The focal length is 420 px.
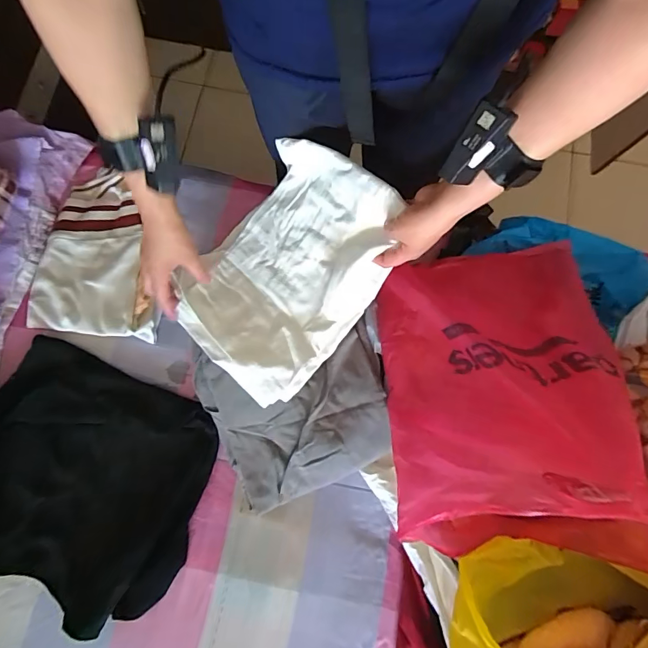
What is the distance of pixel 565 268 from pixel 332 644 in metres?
0.644

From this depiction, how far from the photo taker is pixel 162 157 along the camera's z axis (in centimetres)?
38.8

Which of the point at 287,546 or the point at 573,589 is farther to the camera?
the point at 287,546

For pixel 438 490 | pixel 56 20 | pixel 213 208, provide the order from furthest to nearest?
pixel 213 208 > pixel 438 490 > pixel 56 20

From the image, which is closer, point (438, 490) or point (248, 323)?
point (438, 490)

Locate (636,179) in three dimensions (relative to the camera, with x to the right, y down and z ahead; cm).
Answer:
(143.9, -67.8, 193.4)

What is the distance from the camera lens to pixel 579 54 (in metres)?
0.289

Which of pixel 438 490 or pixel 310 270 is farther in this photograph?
pixel 310 270

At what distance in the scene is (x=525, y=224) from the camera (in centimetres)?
69.4

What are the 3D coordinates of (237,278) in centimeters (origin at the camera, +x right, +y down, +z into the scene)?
(-13.4, -7.5, 65.1)

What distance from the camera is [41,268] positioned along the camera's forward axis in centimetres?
71.3

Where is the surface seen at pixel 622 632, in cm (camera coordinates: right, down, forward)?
(33.1, 33.8, 50.2)

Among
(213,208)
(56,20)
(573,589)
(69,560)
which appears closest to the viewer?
(56,20)

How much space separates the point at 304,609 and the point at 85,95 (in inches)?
27.65

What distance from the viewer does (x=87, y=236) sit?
0.750 metres

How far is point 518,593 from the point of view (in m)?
0.537

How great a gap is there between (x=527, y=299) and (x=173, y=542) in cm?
62.4

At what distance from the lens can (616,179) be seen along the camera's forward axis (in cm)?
201.6

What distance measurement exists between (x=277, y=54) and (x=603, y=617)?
28.81 inches

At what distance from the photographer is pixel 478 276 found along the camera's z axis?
0.648 m

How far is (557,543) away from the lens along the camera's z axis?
51.7 cm

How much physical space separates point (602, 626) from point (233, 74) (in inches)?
37.25

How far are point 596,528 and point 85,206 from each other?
0.903m
